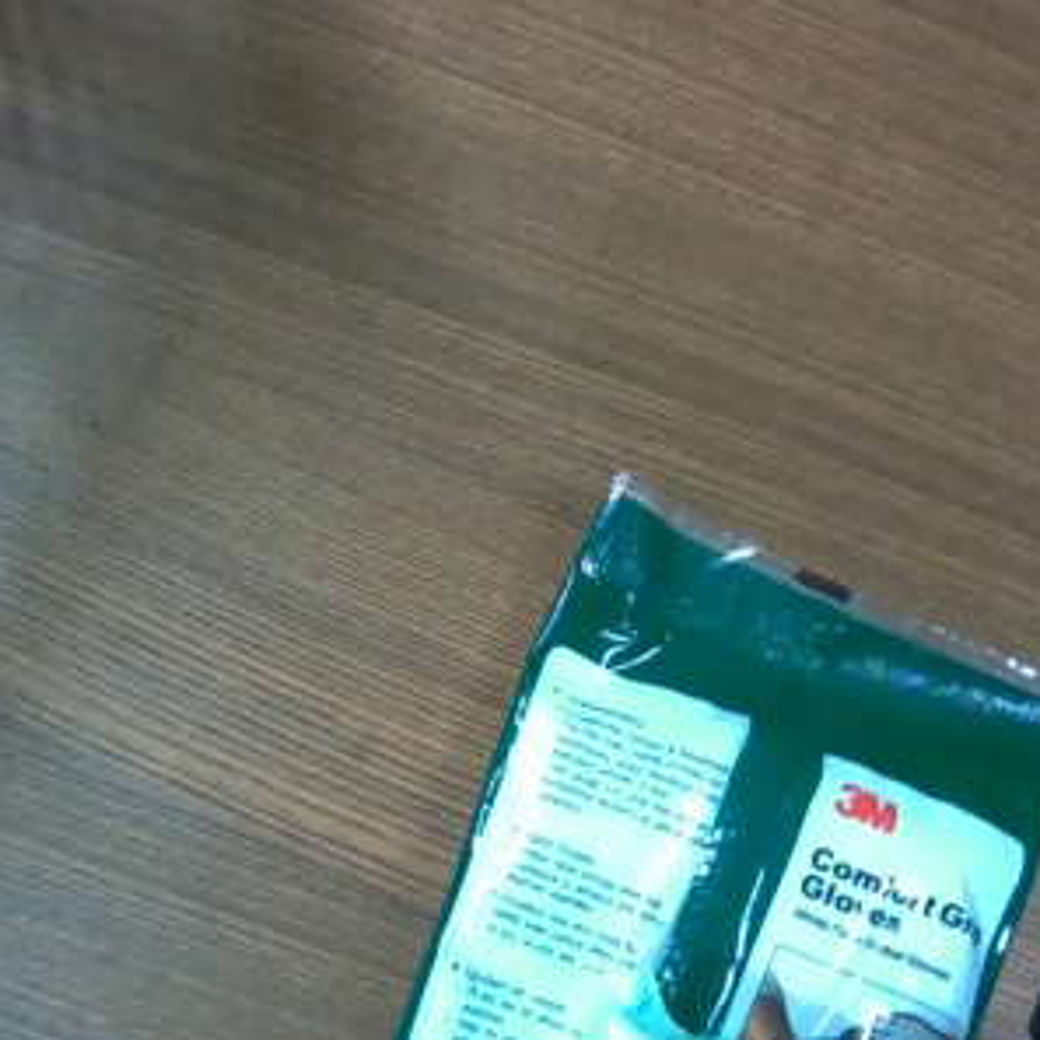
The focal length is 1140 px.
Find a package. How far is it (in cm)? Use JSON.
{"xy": [726, 978], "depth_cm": 26.4}
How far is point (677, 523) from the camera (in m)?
0.29
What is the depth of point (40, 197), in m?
0.30
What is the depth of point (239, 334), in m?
0.29
